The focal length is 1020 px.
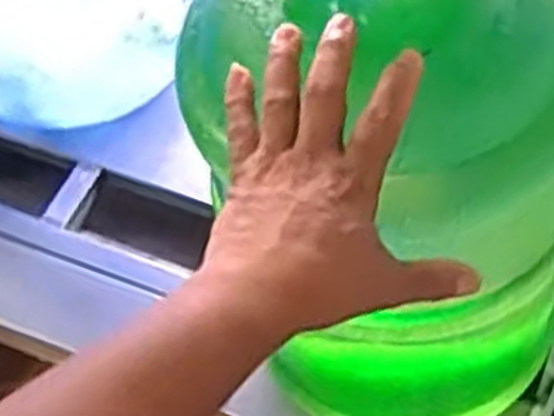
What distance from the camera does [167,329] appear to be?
0.441 m

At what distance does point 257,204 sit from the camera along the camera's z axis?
514 mm

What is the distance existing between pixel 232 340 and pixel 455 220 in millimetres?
157

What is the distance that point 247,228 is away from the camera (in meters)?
0.508

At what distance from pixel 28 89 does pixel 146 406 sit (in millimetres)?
671

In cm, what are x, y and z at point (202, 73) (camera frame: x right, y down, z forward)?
(-4.3, -7.8, 60.7)

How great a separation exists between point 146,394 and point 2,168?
0.729 m

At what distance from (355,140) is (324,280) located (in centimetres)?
7.4

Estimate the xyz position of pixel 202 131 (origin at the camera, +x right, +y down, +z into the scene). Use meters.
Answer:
(-0.042, -0.044, 0.596)

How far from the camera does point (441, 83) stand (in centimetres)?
53.9

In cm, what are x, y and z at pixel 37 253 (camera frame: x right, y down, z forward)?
(-23.4, 4.5, 102.7)

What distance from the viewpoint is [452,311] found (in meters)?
0.629

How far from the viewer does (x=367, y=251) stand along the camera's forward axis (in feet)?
1.653

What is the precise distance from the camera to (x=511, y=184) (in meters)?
0.561

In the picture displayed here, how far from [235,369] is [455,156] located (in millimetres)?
169

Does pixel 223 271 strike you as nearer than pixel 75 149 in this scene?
Yes

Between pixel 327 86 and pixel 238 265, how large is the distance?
0.108 metres

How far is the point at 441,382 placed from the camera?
2.524 ft

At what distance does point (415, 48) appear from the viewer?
0.539m
